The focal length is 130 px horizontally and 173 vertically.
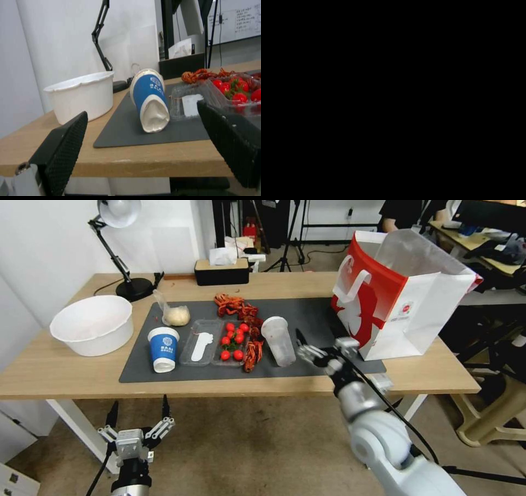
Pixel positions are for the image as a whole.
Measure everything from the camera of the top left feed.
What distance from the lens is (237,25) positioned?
7.363 ft

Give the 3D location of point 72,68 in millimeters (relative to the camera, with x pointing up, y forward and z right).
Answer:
(167, 946, -419)

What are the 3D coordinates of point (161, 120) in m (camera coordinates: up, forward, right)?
(-0.031, 0.267, 0.061)

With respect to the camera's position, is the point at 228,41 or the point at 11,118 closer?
the point at 11,118

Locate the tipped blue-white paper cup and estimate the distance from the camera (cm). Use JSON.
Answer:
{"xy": [150, 101], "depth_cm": 25.3}

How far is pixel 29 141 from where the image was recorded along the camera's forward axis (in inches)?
14.47

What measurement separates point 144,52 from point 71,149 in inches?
29.27

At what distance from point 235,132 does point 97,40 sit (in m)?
0.806

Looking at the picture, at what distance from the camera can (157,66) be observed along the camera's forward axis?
79.3 cm

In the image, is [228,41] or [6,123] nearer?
[6,123]

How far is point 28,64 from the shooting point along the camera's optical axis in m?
0.924

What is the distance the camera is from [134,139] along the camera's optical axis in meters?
0.270

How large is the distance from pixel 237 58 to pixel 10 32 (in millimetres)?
3290

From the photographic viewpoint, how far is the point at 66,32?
903 millimetres

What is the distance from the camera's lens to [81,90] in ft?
1.181

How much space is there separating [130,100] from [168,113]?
26.2 cm

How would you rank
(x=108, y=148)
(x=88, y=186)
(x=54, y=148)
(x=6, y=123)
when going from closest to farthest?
(x=54, y=148) → (x=108, y=148) → (x=6, y=123) → (x=88, y=186)

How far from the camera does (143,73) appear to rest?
0.336 m
